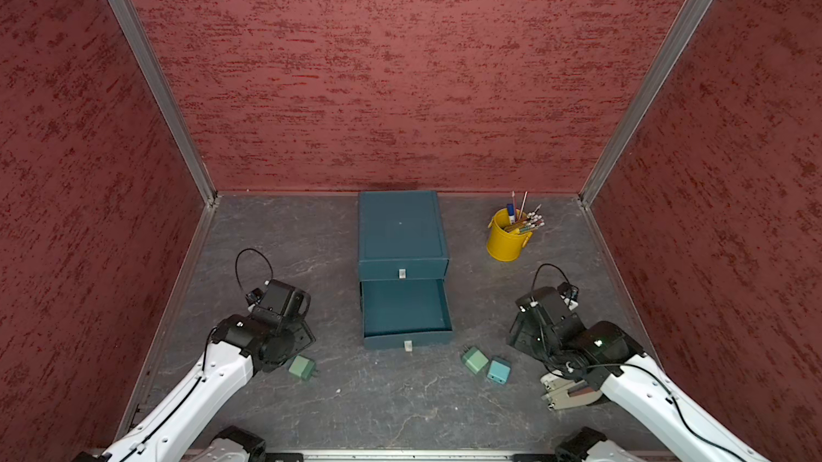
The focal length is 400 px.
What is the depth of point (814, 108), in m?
0.62
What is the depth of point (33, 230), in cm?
63.6
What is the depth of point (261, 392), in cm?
85.5
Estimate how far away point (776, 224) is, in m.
0.68
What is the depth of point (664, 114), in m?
0.94
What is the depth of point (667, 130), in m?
0.93
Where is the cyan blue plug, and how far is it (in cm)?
(499, 372), 86.7 cm
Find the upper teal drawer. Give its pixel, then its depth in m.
(380, 268), 0.828 m
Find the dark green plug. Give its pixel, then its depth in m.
(301, 366), 0.868 m
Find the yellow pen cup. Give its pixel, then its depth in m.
(504, 246), 1.039 m
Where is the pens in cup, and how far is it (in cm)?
(526, 220), 95.1 cm
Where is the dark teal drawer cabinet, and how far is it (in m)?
(407, 272), 0.831 m
